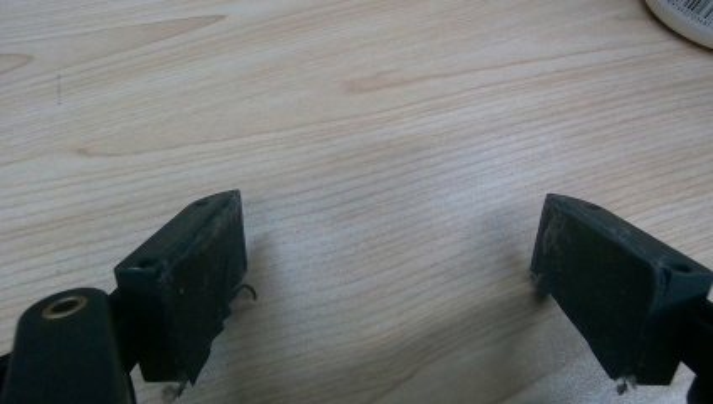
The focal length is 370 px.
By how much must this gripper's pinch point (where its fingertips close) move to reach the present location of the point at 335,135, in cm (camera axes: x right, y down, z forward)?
(-1.7, -3.0, 1.0)

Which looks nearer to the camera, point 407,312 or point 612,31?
point 407,312

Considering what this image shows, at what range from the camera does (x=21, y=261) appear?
105mm

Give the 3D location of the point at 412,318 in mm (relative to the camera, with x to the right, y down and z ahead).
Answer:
(15, 32, 99)

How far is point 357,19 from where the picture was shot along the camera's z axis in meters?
0.149

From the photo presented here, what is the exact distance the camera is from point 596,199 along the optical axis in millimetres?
114

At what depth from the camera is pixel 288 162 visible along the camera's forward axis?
119 mm

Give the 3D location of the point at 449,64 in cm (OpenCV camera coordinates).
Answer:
(3.5, -5.2, 13.8)

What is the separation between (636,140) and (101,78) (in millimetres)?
192

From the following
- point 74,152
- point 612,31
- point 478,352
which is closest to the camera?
point 478,352

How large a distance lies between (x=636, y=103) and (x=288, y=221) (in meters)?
0.130

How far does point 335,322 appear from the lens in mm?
98

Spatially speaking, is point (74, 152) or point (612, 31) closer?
point (74, 152)

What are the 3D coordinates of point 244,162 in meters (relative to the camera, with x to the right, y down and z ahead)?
(-0.037, -0.013, 0.119)

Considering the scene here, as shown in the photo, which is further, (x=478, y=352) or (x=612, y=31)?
(x=612, y=31)

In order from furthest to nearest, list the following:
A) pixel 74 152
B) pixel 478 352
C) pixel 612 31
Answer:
pixel 612 31, pixel 74 152, pixel 478 352

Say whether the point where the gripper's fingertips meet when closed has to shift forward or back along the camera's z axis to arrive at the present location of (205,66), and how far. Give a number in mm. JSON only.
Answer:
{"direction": "forward", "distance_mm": 24}

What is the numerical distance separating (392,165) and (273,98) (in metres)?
0.050

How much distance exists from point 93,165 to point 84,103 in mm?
28

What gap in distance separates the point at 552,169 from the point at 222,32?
133 millimetres

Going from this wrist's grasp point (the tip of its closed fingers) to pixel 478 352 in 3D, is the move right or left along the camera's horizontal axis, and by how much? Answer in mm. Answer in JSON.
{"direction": "right", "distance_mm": 22}

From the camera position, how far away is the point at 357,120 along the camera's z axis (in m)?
0.126

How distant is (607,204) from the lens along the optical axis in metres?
0.113

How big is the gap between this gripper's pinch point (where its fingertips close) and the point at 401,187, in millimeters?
13

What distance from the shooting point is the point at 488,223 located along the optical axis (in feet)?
0.363

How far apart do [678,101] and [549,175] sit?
6.3 centimetres

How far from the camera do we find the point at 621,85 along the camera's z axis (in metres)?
0.135
